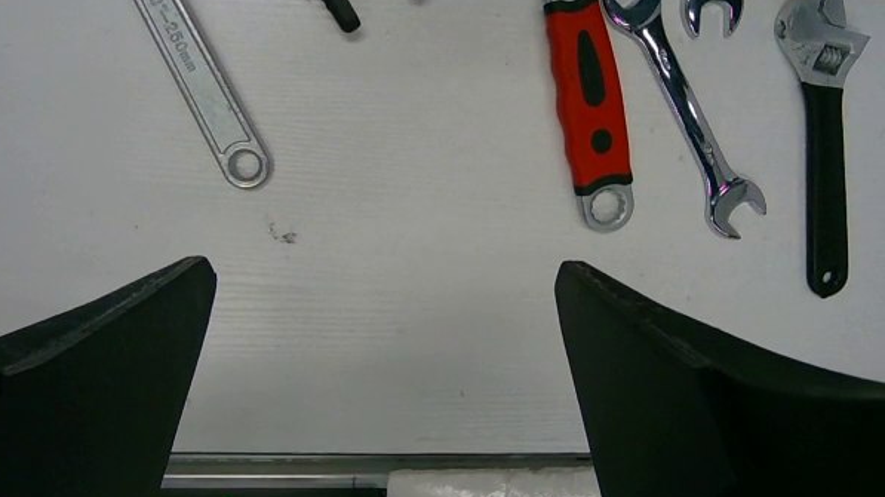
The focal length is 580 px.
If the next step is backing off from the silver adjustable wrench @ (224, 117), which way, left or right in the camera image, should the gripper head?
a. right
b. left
a. right
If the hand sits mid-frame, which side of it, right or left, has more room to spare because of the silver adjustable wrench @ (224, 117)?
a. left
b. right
b. right
